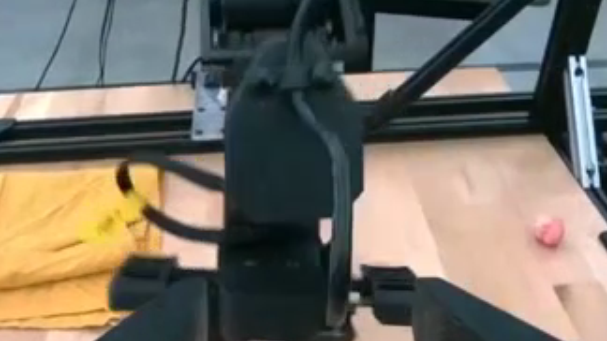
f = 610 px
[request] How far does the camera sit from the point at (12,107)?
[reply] Depth: 832 mm.
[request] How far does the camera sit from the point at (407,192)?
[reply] Depth: 701 mm.
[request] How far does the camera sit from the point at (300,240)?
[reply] Depth: 292 mm.
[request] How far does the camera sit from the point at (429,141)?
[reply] Depth: 785 mm.
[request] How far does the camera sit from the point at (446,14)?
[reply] Depth: 1026 mm.
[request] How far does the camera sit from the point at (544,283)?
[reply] Depth: 590 mm.
